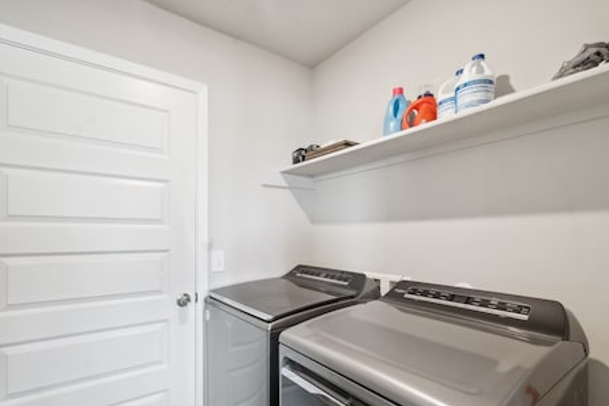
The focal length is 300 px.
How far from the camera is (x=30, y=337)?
136 centimetres

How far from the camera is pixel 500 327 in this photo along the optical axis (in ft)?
3.24

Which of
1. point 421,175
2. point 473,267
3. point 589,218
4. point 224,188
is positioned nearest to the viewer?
point 589,218

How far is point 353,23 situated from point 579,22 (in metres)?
1.16

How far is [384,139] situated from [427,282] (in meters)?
0.73

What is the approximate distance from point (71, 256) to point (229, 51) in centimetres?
149

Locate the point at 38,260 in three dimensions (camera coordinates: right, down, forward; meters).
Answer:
(-1.17, 0.27, 1.41)

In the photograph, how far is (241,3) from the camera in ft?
5.88

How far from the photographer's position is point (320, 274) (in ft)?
6.13

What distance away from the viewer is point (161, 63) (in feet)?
6.01

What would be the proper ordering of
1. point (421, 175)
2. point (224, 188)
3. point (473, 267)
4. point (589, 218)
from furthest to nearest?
point (224, 188) → point (421, 175) → point (473, 267) → point (589, 218)

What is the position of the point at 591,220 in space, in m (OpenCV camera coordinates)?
(1.01, 0.07, 0.98)

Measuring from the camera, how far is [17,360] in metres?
1.33

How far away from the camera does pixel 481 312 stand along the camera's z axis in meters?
1.08

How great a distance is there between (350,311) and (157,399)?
3.97 feet

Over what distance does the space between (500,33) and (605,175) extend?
74cm

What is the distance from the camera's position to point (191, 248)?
1774mm

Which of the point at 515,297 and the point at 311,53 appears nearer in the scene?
the point at 515,297

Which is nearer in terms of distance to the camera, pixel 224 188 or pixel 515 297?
pixel 515 297

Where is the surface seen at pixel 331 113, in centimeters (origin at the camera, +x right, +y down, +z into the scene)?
(21, -62, 222)

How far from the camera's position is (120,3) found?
1754 millimetres

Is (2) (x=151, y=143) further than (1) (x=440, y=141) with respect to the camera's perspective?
Yes

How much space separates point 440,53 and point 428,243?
0.95 m
